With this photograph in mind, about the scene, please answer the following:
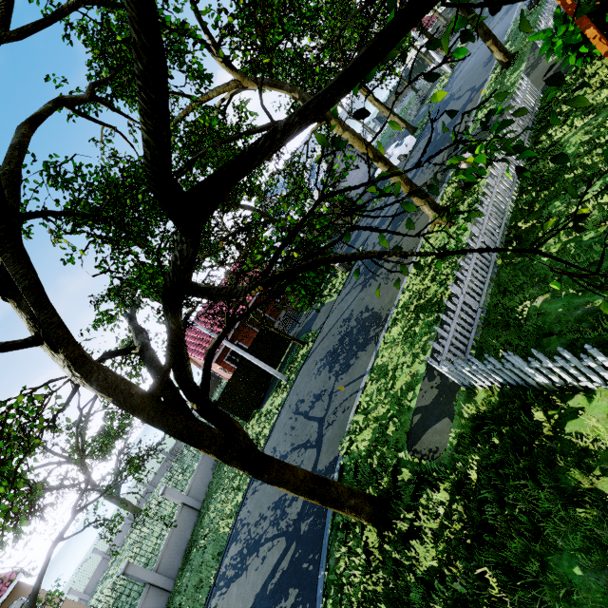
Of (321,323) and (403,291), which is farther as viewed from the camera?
(321,323)

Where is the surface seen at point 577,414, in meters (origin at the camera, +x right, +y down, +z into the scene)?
(4.05, 1.64, 4.51)

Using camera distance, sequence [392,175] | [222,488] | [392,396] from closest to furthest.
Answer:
[392,175] → [392,396] → [222,488]

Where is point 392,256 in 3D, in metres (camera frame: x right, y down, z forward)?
(0.61, -0.33, 2.10)

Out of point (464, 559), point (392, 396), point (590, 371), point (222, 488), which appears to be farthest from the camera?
point (222, 488)

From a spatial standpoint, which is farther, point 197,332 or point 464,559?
point 197,332

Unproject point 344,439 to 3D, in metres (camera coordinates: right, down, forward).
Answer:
(1.25, 4.21, 9.45)

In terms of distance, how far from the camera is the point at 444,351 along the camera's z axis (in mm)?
6574

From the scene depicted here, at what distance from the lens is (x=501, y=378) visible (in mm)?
5516

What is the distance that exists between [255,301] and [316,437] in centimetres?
1759

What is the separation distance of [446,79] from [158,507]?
4927 centimetres

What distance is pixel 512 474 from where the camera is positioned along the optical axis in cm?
464

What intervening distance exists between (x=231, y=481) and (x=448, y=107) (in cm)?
2929

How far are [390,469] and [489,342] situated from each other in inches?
145

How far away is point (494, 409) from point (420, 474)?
6.85ft

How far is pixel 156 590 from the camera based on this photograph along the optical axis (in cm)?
1395

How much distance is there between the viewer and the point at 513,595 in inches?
155

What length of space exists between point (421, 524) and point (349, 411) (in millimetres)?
4765

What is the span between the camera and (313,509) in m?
8.84

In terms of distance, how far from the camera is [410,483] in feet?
21.5

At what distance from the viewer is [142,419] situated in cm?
454

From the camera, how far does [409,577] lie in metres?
5.44
